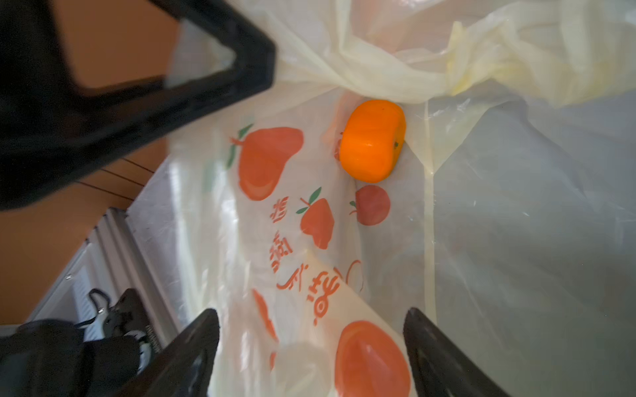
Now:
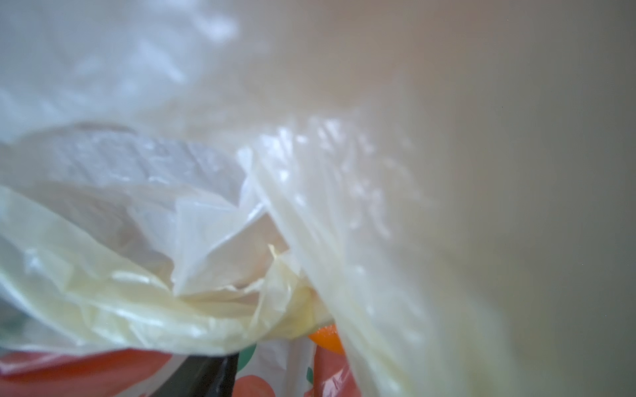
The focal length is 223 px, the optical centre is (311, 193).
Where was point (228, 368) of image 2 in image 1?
on the gripper
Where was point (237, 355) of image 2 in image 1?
on the gripper
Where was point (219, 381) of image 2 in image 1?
on the gripper
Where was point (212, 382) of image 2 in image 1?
on the gripper
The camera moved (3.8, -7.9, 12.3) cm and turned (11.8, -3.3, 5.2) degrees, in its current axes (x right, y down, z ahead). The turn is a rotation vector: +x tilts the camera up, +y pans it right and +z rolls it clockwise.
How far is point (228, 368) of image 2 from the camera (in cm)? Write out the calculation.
In image 1: it moves with the camera, so can't triangulate
Estimated depth ≈ 7.9 cm
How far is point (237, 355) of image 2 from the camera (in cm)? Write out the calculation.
In image 1: it moves with the camera, so can't triangulate
Estimated depth ≈ 8.7 cm
